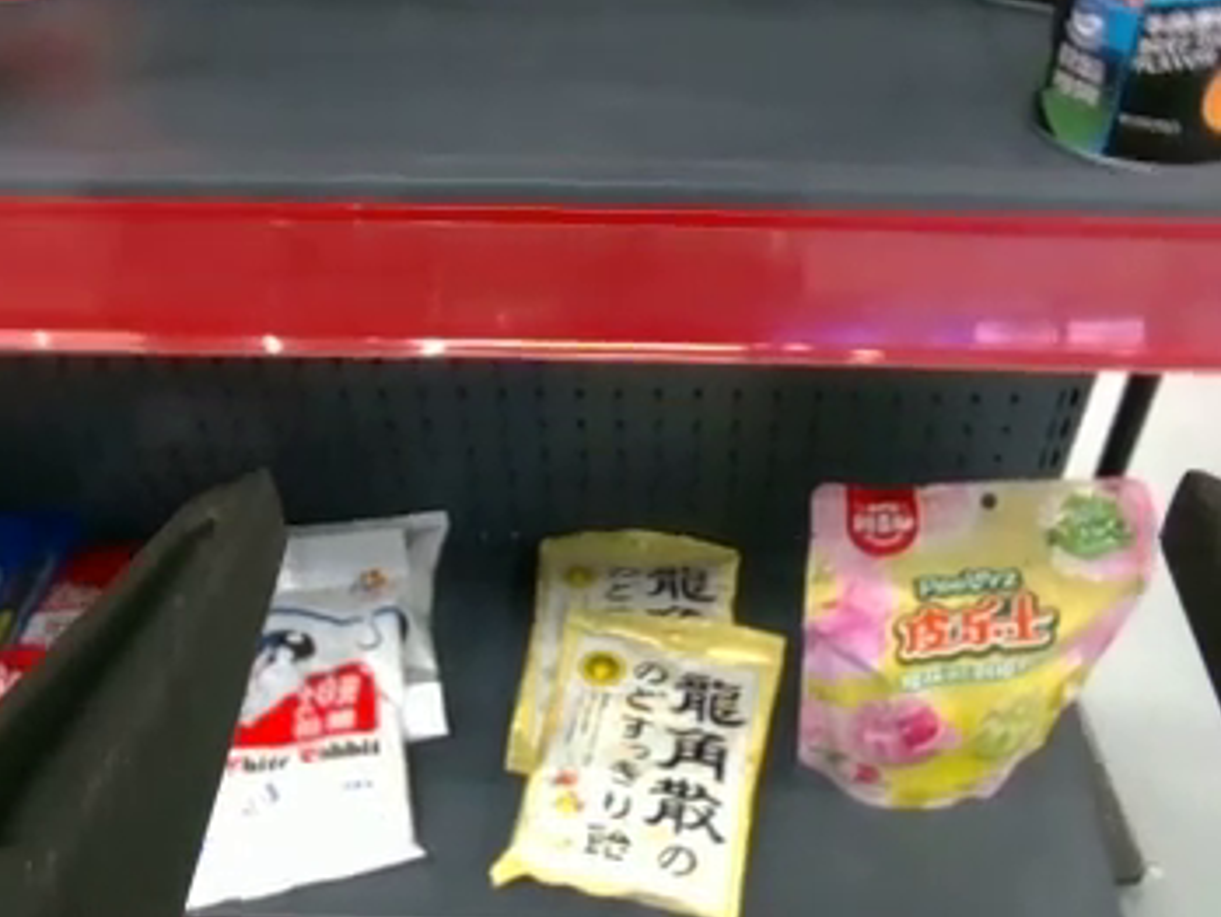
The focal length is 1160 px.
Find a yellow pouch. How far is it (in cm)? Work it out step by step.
Position in the image: (638, 810)
Edge pixels: (544, 741), (754, 780)
Apparent span = sqrt((754 - 544)^2 + (780 - 741)^2) = 214 px
Real span ≈ 12.0 cm
Distance from the camera = focal length * real span / apparent span = 1160 * 12.0 / 214 = 65.0 cm
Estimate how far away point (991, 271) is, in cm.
30.5
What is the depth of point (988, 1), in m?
0.409
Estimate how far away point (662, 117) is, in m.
0.339
